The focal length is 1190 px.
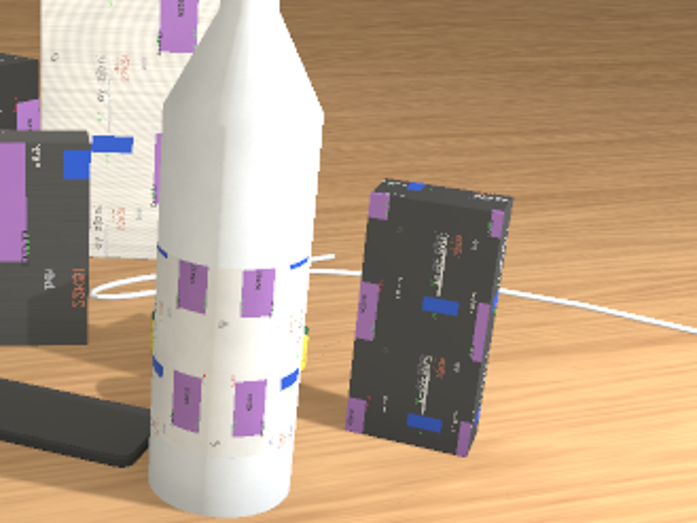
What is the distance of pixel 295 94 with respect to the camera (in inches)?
24.68

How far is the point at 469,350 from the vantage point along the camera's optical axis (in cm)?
76.8

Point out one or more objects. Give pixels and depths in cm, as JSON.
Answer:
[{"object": "bottle", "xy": [234, 257], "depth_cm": 63.3}, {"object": "box", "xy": [26, 236], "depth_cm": 85.6}]

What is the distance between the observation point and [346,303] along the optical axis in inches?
40.81

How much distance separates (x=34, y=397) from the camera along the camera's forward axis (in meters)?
0.788

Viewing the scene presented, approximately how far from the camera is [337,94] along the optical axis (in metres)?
1.907

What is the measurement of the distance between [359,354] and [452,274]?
85 mm

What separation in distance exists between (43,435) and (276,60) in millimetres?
291

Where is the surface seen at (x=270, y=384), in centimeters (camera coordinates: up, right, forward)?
(-6.9, -4.4, 66.8)

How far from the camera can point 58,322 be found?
2.906 feet

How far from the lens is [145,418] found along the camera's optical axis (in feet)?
2.548

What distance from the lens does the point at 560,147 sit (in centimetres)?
167.1

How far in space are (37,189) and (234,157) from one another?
28.5 centimetres

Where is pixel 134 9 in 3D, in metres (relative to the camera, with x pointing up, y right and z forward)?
(0.218, -0.184, 1.020)
